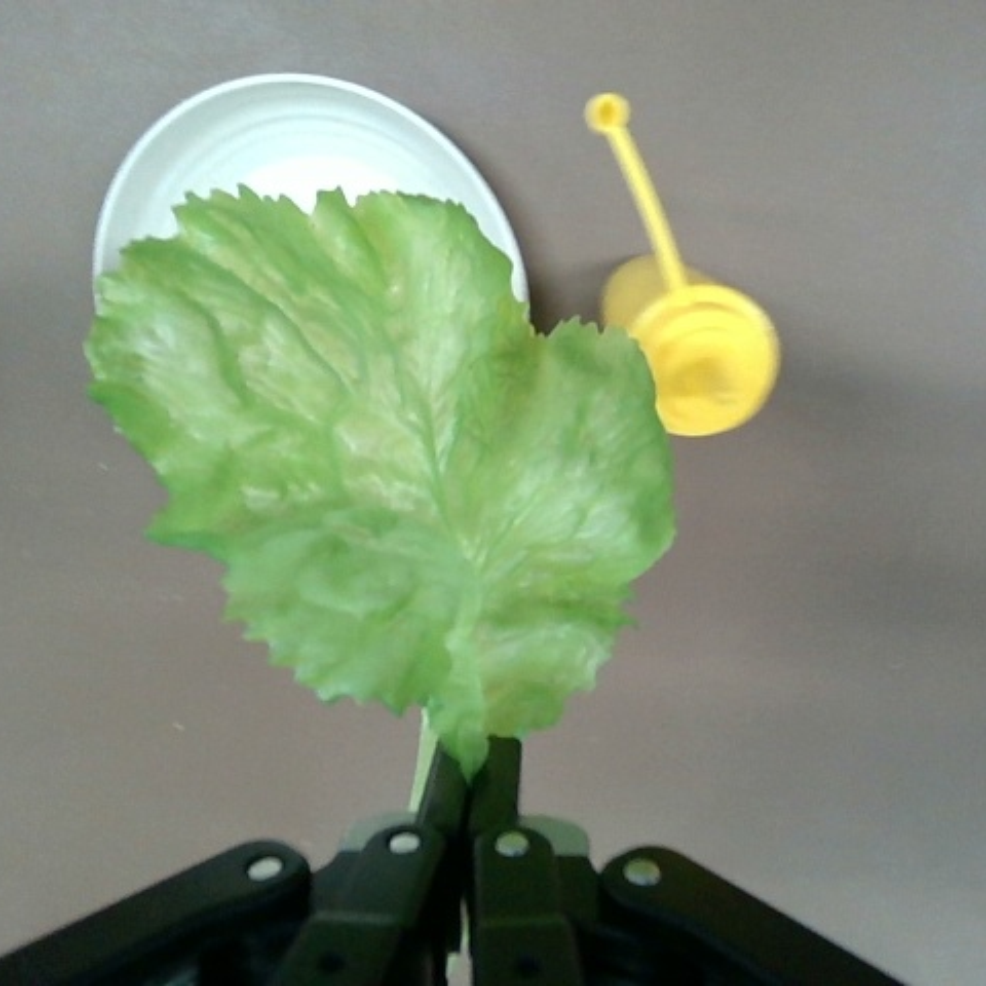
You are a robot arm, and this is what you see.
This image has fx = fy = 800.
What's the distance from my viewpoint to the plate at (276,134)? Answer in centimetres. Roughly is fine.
Approximately 34 centimetres.

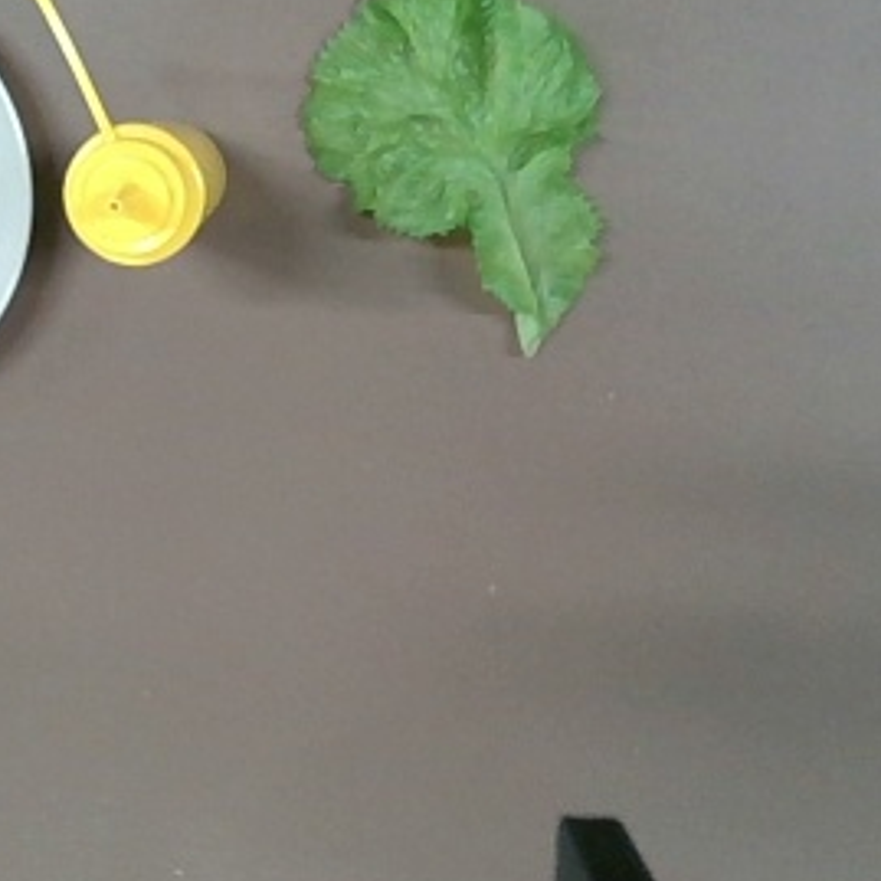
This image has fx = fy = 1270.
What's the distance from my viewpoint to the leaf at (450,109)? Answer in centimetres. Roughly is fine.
Approximately 54 centimetres.

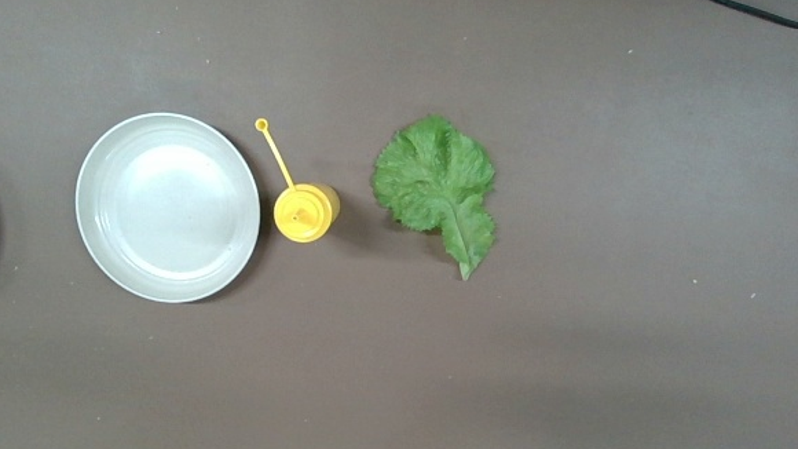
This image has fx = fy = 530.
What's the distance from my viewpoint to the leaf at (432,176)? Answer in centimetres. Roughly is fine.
Approximately 55 centimetres.

